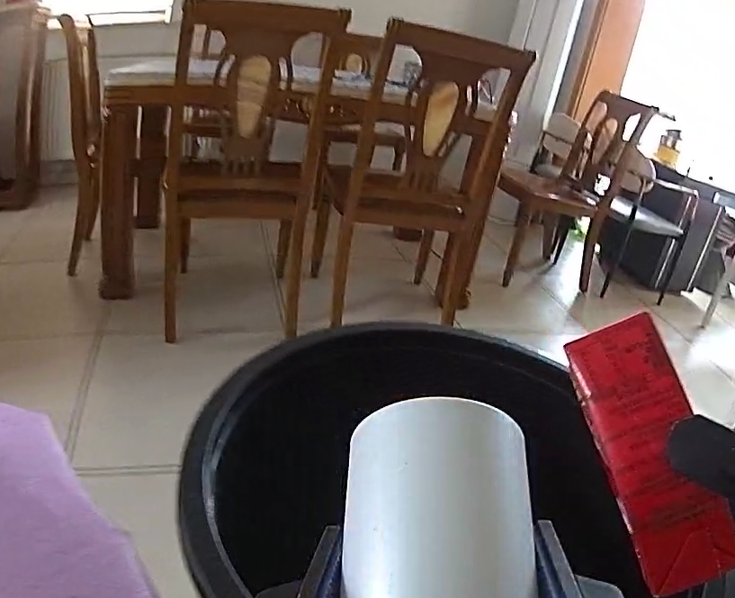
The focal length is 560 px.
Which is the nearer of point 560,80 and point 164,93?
point 164,93

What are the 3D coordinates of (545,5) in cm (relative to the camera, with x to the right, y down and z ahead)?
(100.9, -186.6, 297.9)

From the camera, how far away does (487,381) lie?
37.0 cm

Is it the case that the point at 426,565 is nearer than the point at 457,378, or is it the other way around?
the point at 426,565

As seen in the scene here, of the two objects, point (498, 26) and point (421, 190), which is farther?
point (498, 26)

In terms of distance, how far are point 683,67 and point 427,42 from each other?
3153mm

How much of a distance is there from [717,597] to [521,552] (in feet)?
0.627

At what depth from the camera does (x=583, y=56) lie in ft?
10.745

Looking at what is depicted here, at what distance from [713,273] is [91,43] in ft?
11.731

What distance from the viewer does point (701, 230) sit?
2811 millimetres

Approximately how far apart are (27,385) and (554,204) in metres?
2.275

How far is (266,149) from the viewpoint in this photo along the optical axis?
61.79 inches

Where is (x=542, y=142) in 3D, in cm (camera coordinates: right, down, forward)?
(107.4, -102.7, 332.7)

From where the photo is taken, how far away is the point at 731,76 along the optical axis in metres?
3.509

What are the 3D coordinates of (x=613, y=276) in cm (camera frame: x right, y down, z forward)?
(143.1, -16.8, 304.0)

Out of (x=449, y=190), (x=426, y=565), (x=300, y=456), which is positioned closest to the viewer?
(x=426, y=565)

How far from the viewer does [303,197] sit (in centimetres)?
164.4

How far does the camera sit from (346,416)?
0.342m

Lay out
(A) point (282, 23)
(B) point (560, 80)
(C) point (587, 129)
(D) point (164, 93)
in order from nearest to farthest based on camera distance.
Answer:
(A) point (282, 23)
(D) point (164, 93)
(C) point (587, 129)
(B) point (560, 80)

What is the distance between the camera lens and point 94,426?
1.292m

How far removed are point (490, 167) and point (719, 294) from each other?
1.926 metres

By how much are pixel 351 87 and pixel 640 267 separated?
210.4cm

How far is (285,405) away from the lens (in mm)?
304
